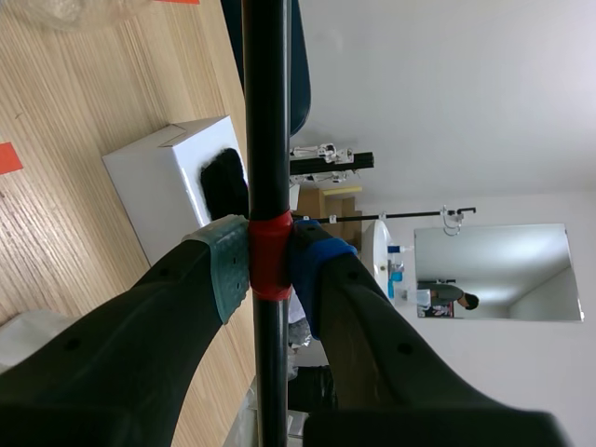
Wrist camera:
Would the spot at (567, 89) be farther from the viewpoint than the spot at (490, 354)? -> no
In terms of distance from the camera, does the spot at (471, 89) exceed the spot at (136, 279)? -> yes
Taking 1.3 feet as the threshold, is the spot at (22, 132) beyond it from the camera? -> no
How far away does the spot at (453, 157) sit from the point where this was shot? A rough figure will do. -> about 7 feet
The spot at (549, 60) and the spot at (22, 132): distance? A rough figure will do. -> about 6 feet
